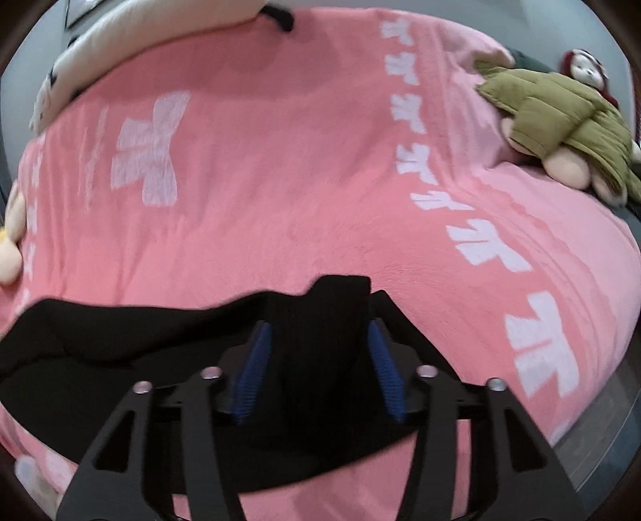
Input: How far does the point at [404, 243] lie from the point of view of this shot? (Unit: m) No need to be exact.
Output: I'd estimate 0.27 m.
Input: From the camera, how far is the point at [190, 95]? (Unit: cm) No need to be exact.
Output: I'd say 41 cm.
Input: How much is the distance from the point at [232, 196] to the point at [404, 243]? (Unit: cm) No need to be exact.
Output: 30 cm or so.
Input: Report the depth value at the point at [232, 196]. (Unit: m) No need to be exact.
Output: Its depth is about 0.41 m.
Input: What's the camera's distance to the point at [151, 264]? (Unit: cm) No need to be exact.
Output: It's 36 cm away.
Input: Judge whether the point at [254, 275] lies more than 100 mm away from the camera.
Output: Yes
